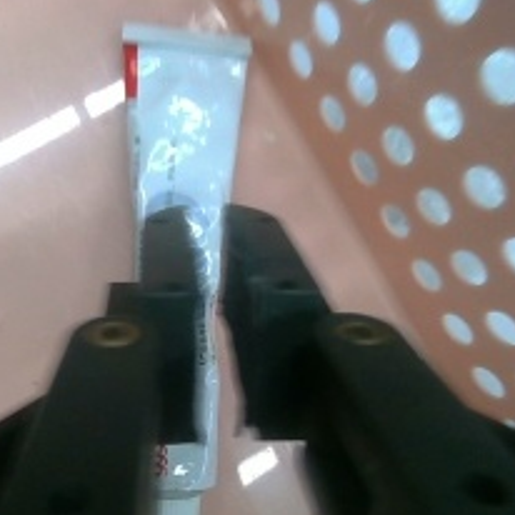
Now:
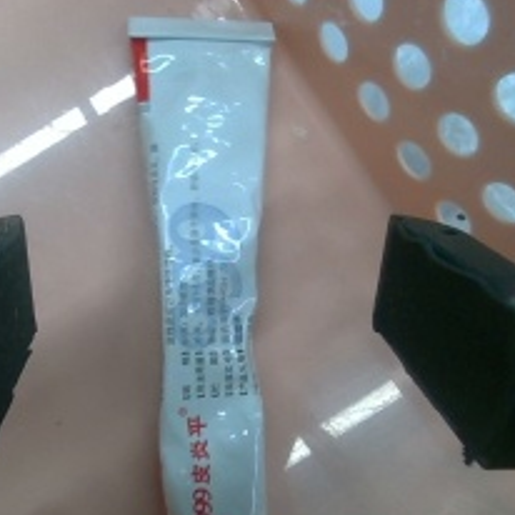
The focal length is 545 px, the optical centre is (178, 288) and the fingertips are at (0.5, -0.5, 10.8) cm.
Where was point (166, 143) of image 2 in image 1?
[148, 137]
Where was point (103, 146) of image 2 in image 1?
[93, 138]
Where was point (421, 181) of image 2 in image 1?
[369, 186]
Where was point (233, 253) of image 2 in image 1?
[201, 238]
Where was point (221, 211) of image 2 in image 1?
[193, 200]
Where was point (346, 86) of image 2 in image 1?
[310, 99]
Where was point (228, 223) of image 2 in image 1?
[199, 212]
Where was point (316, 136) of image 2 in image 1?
[284, 142]
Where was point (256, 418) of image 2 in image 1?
[212, 384]
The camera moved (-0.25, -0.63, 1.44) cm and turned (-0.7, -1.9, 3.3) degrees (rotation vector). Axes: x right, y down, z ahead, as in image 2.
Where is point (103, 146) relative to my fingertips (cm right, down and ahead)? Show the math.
Match in image 1: (93, 138)
Lens distortion: small
Corrected for the turn = (93, 138) rotated by (0.7, 1.9, -3.3) degrees = (103, 136)
Disparity in y = 136 - 146 = -10 px
Pixels from centre = 136 - 288 = -152 px
Depth = (focal length * move down - pixels from centre * move ahead) / disparity = (545 * (-0.63) - (-152) * 1.44) / (-10) = (-343.35 - (-218.88)) / (-10) = -124.47 / (-10) = 12.4 cm
Right of the camera = (x - centre x) * depth / focal length = (103 - 178) * 12.4 / 545 = -1.7 cm
Down from the camera = (y - centre y) * depth / focal length = (146 - 288) * 12.4 / 545 = -3.2 cm
From the fingertips = (right, down, depth) - fingertips = (-1.7, -3.2, 12.4) - (0.5, -0.5, 10.8) = (-2.2, -2.7, 1.6) cm
If I closed now, would that point be between the fingertips? no
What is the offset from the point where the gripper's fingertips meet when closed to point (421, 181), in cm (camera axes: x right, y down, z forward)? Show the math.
Match in image 1: (369, 186)
Lens distortion: small
Corrected for the turn = (369, 186) rotated by (0.7, 1.9, -3.3) degrees = (384, 166)
Disparity in x = 384 - 421 = -37 px
Pixels from centre = 384 - 178 = 206 px
Depth = (focal length * move right - pixels from centre * move ahead) / disparity = (545 * (-0.25) - 206 * 1.44) / (-37) = (-136.25 - 296.64) / (-37) = -432.89 / (-37) = 11.7 cm
Right of the camera = (x - centre x) * depth / focal length = (421 - 178) * 11.7 / 545 = 5.2 cm
Down from the camera = (y - centre y) * depth / focal length = (181 - 288) * 11.7 / 545 = -2.3 cm
From the fingertips = (right, down, depth) - fingertips = (5.2, -2.3, 11.7) - (0.5, -0.5, 10.8) = (4.7, -1.8, 0.9) cm
If I closed now, would that point be between the fingertips? maybe
